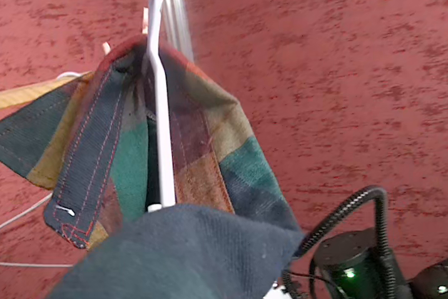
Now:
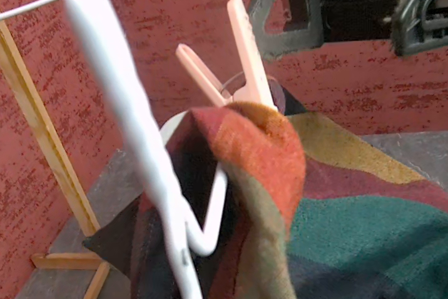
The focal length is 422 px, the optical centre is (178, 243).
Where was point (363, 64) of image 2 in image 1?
hidden
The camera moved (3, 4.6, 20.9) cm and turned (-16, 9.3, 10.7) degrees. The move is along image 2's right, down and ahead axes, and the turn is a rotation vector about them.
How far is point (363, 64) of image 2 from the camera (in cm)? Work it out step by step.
Same point in image 1: hidden, so can't triangulate
Depth by eye: about 69.3 cm
